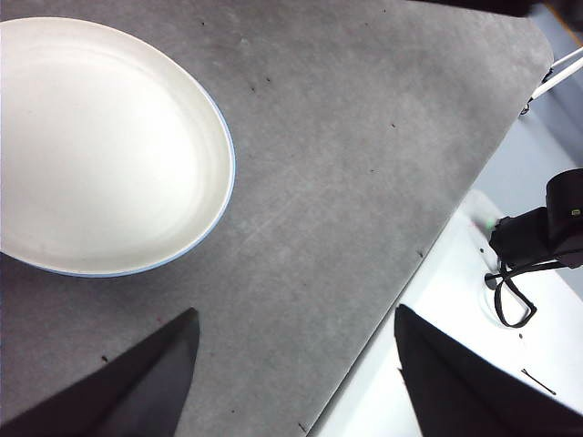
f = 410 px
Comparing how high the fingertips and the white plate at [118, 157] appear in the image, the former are lower.
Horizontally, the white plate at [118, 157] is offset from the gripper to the left.
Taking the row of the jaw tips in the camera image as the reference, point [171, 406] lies below it.
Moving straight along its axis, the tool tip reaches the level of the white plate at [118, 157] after 21 centimetres.
